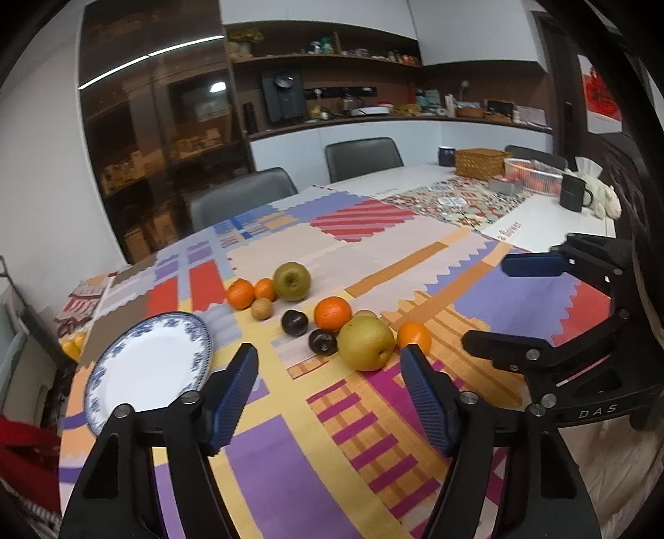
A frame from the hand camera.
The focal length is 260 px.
Need depth of the point at (442, 219) from the camera.
0.467 m
Report the depth difference of the point at (222, 103) with respect to the point at (383, 275).
0.708 m
Please determine whether the point at (340, 295) is closer to the camera than the point at (217, 145). (Y/N)
Y
Distance from camera: which is greater, the point at (325, 218) or the point at (439, 396)?
The point at (325, 218)
How long would a straight line from the point at (439, 396) to the point at (217, 145) be?
1.447 m
